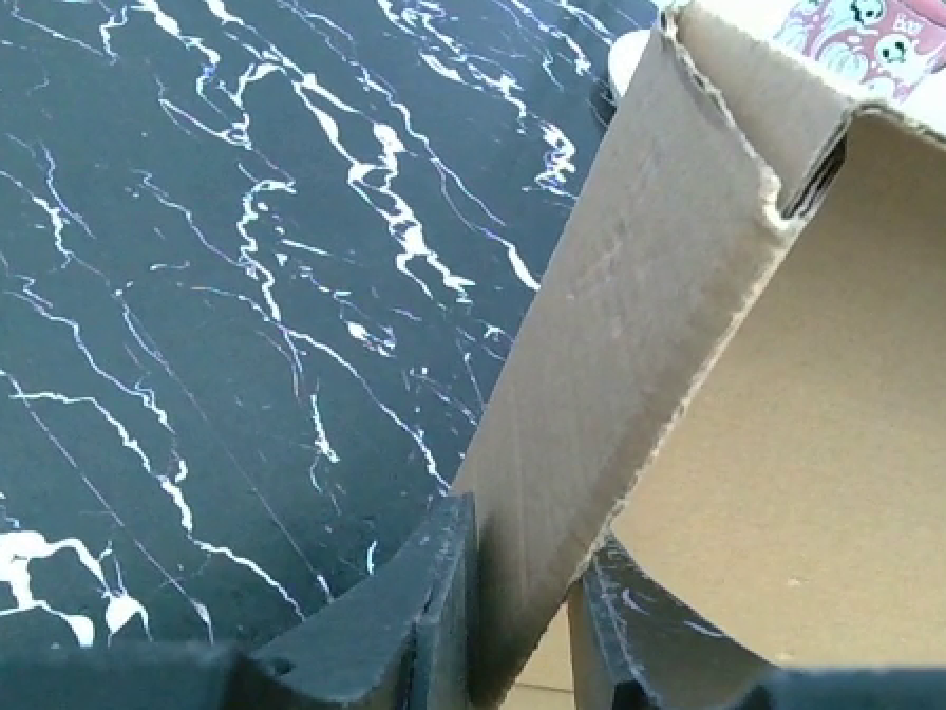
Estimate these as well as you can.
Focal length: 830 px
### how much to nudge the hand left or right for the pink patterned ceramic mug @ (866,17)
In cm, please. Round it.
It comes to 18 centimeters to the right.

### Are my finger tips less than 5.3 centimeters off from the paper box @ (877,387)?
no

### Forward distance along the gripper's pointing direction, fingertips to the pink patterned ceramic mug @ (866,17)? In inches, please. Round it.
About 14 inches, forward only.

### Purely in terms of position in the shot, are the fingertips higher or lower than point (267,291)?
In the shot, the fingertips appear lower than point (267,291).

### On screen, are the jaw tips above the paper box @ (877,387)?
No.

